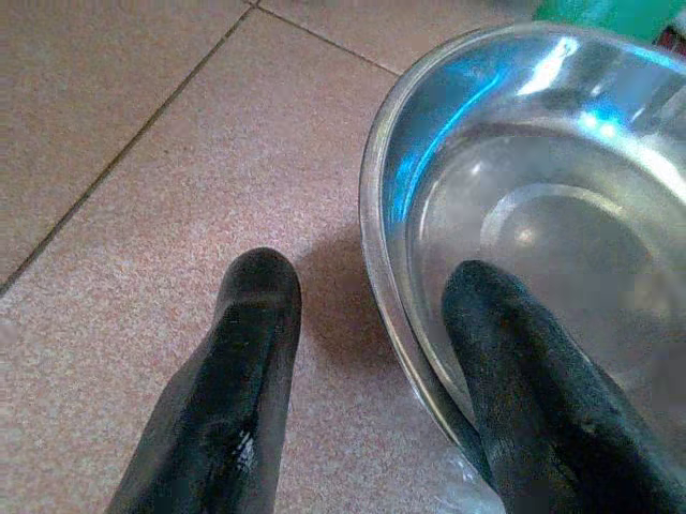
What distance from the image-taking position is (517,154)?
16.3 centimetres

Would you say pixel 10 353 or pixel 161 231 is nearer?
pixel 10 353

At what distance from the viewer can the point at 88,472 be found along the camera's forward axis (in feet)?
0.296

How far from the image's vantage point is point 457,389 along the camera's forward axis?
9.5cm

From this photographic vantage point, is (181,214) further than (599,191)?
No

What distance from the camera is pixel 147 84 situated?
14.4 centimetres

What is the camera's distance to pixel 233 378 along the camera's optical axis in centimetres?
6.1

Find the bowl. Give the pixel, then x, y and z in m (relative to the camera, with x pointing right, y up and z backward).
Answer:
[558, 213], at (0.078, 0.016, -0.161)

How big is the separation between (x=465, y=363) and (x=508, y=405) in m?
0.024

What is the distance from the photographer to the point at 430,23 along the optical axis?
208 millimetres

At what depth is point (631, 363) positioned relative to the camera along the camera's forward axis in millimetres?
140

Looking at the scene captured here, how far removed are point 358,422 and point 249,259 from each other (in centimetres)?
5.1

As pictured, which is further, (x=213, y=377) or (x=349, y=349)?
(x=349, y=349)

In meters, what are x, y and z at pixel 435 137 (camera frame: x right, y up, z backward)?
(0.030, 0.042, -0.152)

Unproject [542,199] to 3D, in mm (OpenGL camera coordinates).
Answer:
(72, 22, -161)

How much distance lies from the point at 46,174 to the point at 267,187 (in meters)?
0.061

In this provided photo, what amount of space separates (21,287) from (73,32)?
9.5cm

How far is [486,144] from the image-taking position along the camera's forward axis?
0.162 metres
